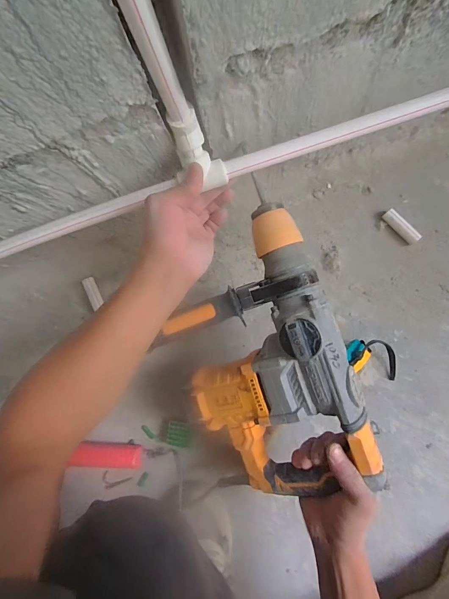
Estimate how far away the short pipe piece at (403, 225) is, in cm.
54.0
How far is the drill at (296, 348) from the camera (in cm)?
42.1
